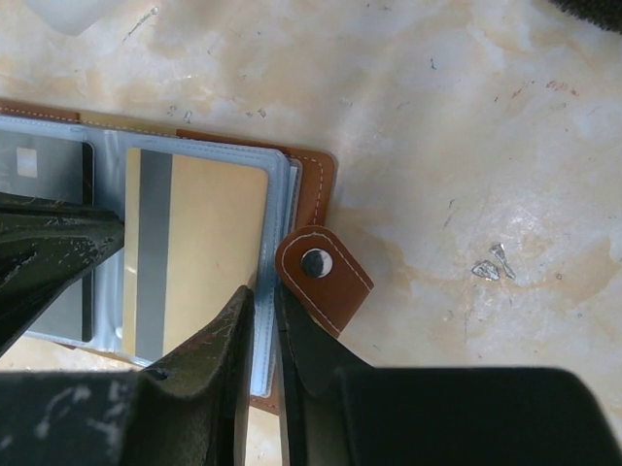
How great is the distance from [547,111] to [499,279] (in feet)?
0.170

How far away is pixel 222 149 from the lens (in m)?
0.140

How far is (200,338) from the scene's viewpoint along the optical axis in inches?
3.73

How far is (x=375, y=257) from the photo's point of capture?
146 millimetres

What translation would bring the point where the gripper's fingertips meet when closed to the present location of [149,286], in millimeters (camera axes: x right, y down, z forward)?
(-45, -1, 7)

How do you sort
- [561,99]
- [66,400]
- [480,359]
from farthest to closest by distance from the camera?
[480,359] > [561,99] > [66,400]

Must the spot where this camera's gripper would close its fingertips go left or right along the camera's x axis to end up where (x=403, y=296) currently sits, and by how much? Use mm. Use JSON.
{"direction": "right", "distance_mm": 48}

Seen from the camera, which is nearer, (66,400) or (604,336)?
(66,400)

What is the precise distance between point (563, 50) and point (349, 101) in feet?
0.195

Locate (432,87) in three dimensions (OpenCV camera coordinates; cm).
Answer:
(3.6, -4.4, 13.0)

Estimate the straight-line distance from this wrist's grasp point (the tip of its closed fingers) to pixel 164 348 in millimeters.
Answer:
49

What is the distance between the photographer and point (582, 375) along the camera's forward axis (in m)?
0.139

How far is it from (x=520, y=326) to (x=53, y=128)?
0.587 feet

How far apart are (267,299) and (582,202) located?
102 millimetres

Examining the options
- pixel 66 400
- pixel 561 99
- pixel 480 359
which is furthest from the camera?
pixel 480 359

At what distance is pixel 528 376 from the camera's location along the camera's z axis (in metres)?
0.035

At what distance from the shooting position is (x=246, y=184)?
0.140 meters

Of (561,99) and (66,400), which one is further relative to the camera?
(561,99)

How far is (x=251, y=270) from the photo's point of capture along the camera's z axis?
0.147m

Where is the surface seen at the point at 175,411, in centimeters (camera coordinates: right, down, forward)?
(-1.4, 1.8, 4.2)

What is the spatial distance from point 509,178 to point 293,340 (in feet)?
0.274

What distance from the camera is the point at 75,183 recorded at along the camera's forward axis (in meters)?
0.153

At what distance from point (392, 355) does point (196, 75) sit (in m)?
0.121

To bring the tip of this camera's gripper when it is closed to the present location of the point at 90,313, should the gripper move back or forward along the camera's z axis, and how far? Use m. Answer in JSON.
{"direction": "forward", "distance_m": 0.019}

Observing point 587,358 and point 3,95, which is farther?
point 3,95

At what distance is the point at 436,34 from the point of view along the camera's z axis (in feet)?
0.414

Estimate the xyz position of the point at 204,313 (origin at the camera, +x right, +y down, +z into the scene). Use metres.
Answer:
(-0.040, 0.030, 0.153)
